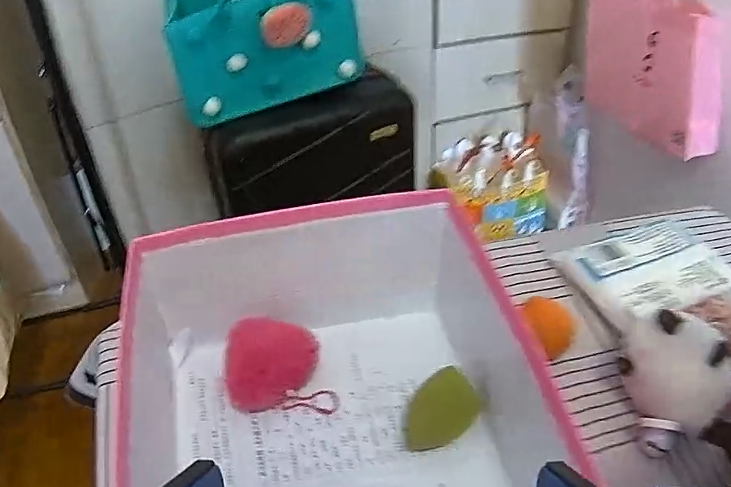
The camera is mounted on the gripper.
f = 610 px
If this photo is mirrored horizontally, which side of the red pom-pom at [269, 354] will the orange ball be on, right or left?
Left.
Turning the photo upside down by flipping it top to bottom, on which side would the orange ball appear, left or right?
Right.
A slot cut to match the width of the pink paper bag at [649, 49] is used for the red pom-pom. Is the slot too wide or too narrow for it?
Too wide.
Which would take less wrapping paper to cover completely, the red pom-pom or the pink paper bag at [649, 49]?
The red pom-pom.
